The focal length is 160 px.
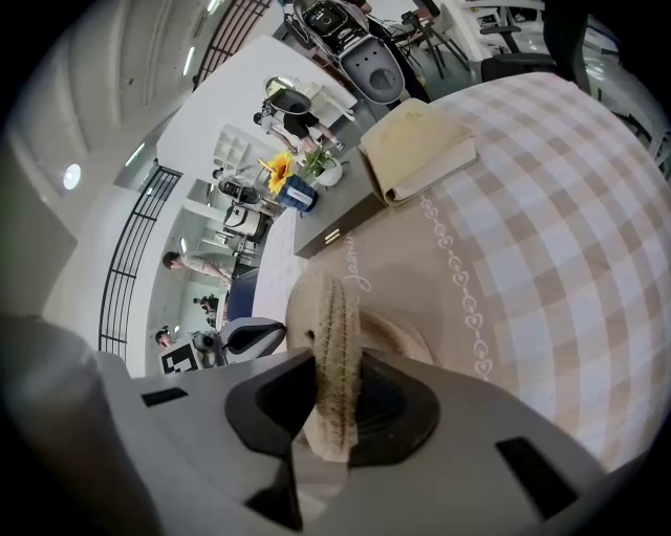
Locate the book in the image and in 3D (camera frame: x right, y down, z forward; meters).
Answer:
(419,146), at (0.122, -0.181, 0.182)

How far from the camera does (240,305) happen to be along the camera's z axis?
0.774 meters

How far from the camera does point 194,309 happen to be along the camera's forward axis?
3278mm

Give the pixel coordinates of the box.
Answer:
(408, 333)

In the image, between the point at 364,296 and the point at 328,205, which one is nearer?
the point at 364,296

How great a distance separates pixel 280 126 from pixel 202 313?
4584 millimetres

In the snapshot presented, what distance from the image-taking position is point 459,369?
0.127 m

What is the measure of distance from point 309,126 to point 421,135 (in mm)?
2497

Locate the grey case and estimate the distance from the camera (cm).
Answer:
(333,228), 30.0 cm

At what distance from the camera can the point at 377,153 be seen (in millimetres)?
244

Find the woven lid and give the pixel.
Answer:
[337,313]

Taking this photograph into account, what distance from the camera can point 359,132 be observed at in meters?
1.769

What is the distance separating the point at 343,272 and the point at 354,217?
104 mm

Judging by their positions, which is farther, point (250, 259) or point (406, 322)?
point (250, 259)

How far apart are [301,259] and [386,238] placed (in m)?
0.262

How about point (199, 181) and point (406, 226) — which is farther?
point (199, 181)

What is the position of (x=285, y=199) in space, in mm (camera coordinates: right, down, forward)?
(-110, -152, 317)

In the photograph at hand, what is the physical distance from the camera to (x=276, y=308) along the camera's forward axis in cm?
48.4

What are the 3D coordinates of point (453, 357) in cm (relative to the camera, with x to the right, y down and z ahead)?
(12.5, 9.4, 13.5)

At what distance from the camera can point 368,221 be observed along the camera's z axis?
28.1cm

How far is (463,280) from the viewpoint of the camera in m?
0.149
